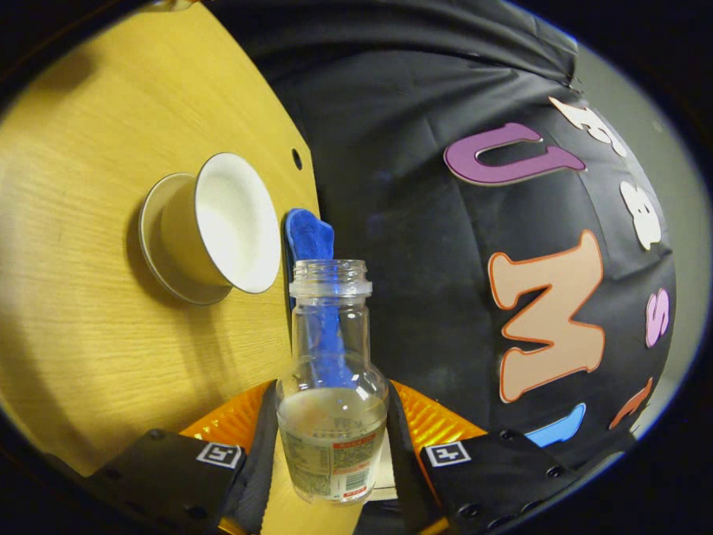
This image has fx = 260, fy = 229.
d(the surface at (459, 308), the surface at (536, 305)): 190 millimetres
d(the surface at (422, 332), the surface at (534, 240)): 366 millimetres
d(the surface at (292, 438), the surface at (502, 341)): 522 millimetres
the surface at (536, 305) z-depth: 462 millimetres
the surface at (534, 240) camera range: 490 millimetres
